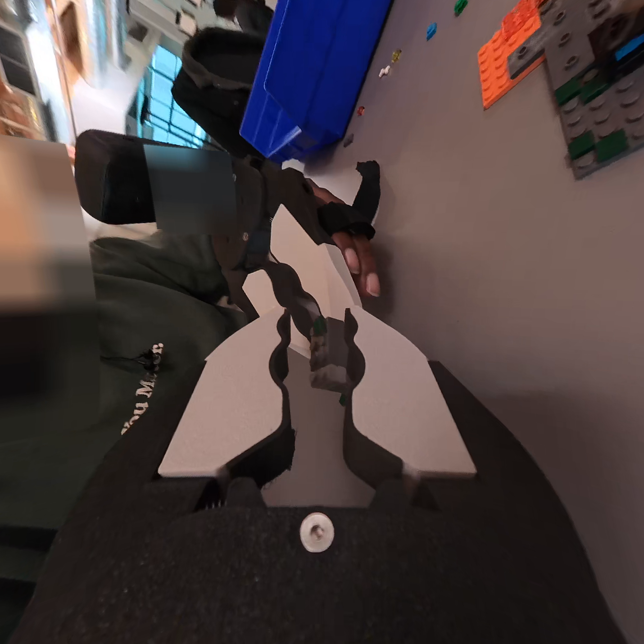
Please compare the spot at (208, 269) and the spot at (430, 356) and say which is nearer to the camera.
Answer: the spot at (430, 356)
The spot at (306, 236): less than 0.3 m from camera?
Answer: yes
Looking at this photo, is the spot at (348, 207) farther from the camera than the spot at (237, 116)?
Answer: no
